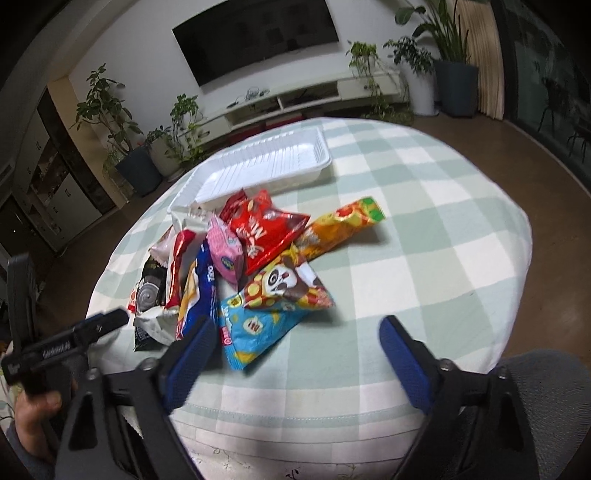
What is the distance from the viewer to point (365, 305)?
0.570ft

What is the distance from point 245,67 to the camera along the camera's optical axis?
4.884 ft

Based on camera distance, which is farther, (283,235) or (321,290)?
(283,235)

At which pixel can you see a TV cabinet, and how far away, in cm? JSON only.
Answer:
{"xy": [310, 95], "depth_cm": 163.6}

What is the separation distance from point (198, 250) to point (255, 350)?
144 mm

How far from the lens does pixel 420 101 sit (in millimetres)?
1362

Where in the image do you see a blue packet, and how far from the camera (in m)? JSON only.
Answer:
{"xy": [254, 329], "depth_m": 0.160}

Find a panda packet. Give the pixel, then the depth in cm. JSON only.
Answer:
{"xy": [288, 285], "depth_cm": 16.2}

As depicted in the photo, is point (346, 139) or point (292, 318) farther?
point (346, 139)

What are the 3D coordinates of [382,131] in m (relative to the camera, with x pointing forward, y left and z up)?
(0.374, -0.169, 0.246)

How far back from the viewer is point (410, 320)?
0.152 metres

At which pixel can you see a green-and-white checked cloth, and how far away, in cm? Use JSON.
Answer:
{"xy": [435, 229], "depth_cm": 19.5}

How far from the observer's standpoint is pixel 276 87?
1651mm

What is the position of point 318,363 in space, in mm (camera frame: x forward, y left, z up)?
(153, -16, -79)

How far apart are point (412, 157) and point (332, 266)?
8.95 inches

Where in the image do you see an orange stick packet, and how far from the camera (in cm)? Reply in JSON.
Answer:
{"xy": [340, 226], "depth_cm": 20.5}

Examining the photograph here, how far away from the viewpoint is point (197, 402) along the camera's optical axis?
149mm

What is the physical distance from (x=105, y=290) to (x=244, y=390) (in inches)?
13.16

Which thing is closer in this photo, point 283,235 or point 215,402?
point 215,402

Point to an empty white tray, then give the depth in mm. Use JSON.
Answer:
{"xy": [259, 166], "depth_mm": 404}

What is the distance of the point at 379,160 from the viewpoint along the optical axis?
30.4 centimetres

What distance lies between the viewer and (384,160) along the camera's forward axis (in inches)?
11.81

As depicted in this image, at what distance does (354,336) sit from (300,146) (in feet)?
1.242
